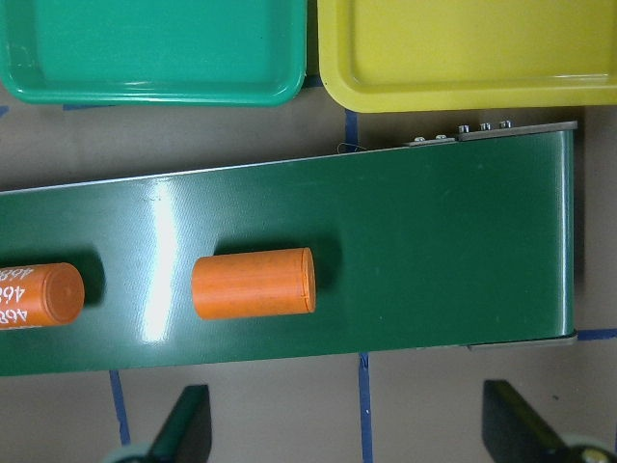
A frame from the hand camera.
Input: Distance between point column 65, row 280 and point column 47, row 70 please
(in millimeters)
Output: approx. 188 millimeters
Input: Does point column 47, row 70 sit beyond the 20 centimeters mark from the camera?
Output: yes
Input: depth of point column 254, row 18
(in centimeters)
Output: approx. 36.4 centimeters
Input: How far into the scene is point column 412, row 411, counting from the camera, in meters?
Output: approx. 0.426 meters
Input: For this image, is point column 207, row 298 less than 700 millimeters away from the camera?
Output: yes
